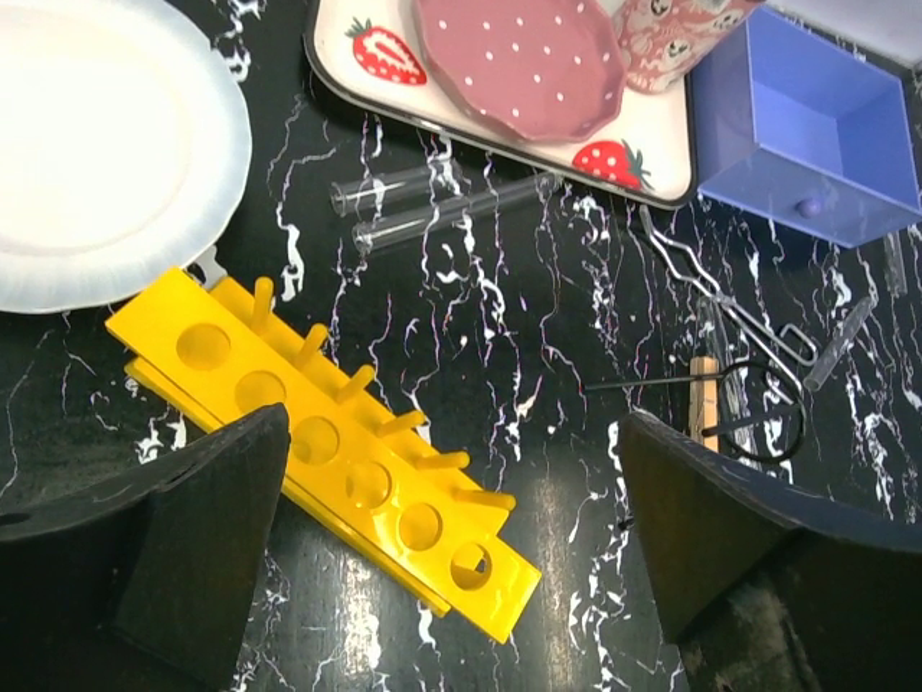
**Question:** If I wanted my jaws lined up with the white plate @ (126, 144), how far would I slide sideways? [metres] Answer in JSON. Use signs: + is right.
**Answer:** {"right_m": -0.197}

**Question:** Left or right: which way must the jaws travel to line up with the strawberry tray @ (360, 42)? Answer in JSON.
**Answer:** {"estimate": "left"}

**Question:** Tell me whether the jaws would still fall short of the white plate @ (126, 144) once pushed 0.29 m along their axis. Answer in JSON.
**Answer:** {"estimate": false}

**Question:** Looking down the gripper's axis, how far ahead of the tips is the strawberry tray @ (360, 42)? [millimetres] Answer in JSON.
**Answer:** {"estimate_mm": 364}

